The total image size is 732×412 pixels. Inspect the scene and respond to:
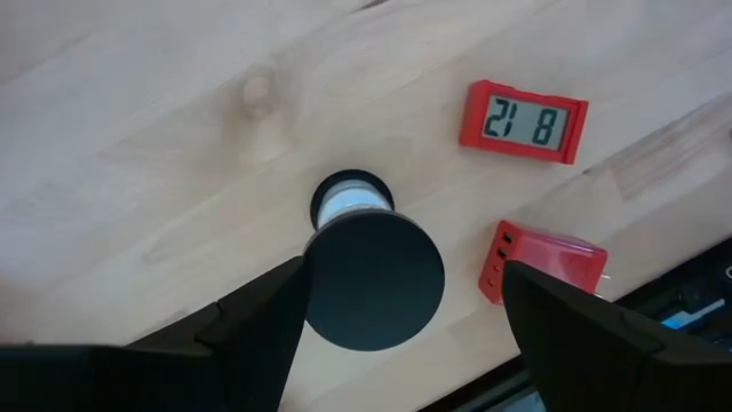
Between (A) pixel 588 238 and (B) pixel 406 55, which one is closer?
(B) pixel 406 55

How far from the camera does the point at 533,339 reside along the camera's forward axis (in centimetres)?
8.8

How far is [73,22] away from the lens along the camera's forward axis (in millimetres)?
172

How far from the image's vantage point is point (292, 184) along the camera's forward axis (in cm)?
20.1

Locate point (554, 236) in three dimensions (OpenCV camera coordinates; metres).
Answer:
(0.104, 0.015, 0.208)

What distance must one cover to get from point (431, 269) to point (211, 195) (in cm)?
13.7

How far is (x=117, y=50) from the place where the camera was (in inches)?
6.94

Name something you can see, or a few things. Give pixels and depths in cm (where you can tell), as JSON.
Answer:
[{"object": "red clock", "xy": [525, 121], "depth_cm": 19.5}, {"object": "red block", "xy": [543, 263]}, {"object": "black cylinder", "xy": [375, 280], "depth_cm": 11.1}]

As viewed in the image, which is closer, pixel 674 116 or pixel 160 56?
pixel 160 56

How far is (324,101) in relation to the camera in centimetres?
19.2

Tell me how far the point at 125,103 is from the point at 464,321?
225mm

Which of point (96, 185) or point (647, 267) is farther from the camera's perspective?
point (647, 267)

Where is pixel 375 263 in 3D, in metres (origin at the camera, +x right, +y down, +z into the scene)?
(0.002, 0.016, 0.109)

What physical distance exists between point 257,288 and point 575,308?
0.219 feet

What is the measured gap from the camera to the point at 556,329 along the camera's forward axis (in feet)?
0.259

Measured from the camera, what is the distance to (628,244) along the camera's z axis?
23.4 cm

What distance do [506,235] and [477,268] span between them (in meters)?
0.028

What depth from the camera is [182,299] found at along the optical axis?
0.684 feet
